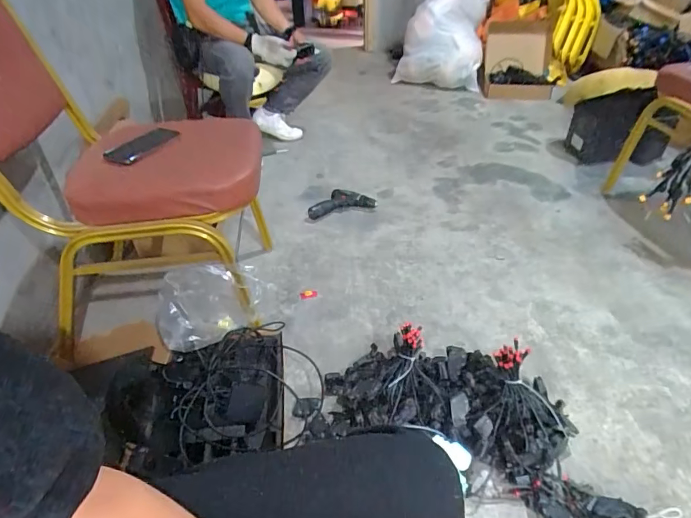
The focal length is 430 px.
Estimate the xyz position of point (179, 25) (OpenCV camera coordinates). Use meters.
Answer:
(-0.567, -0.799, 1.480)

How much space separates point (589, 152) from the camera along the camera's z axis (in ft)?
6.56

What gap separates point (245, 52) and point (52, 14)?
20.03 inches

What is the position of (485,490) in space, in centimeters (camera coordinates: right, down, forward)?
(26.7, 44.2, 82.6)

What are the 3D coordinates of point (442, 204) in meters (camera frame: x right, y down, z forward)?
(0.381, -0.212, 1.693)

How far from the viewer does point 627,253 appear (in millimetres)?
1416

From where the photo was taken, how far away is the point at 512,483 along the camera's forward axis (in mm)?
829

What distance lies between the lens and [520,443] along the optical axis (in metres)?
0.85

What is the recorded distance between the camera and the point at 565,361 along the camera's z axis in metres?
1.07

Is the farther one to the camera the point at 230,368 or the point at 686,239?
the point at 686,239

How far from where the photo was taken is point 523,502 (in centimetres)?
80.4

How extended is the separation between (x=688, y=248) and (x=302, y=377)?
1249 mm

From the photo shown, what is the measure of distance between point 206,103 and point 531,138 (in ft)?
5.03

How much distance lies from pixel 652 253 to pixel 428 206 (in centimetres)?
75.6

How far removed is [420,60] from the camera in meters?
2.68

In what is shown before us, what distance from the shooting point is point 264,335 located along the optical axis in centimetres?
102.1

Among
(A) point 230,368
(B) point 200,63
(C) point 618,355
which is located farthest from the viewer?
(B) point 200,63

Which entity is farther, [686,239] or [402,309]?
[686,239]

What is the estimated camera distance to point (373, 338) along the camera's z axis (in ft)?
3.77

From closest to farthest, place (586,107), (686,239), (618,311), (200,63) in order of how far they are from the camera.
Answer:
(618,311) → (686,239) → (200,63) → (586,107)

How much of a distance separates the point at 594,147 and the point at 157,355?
1980 mm

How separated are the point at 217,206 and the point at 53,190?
57.5 centimetres

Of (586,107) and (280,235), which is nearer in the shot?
(280,235)
